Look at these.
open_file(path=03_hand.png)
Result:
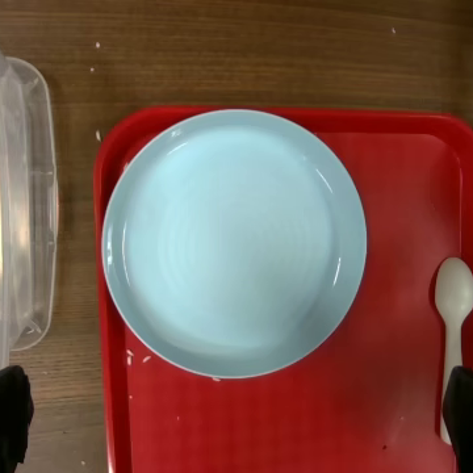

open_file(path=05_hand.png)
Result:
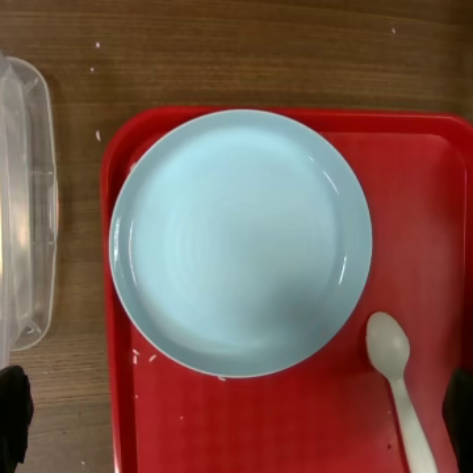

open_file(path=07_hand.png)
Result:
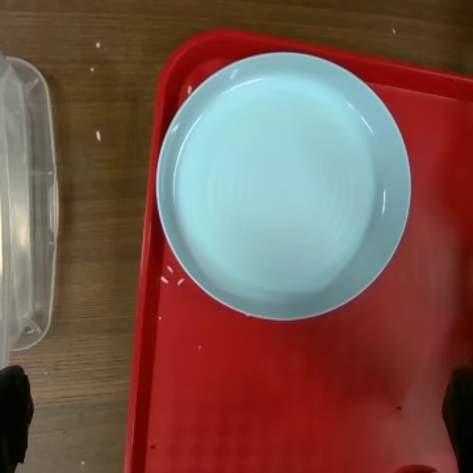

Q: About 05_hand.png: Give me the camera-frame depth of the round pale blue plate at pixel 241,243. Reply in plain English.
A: Somewhere near 31.2 cm.
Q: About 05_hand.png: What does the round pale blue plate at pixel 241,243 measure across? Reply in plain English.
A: The round pale blue plate at pixel 241,243: about 18.5 cm.
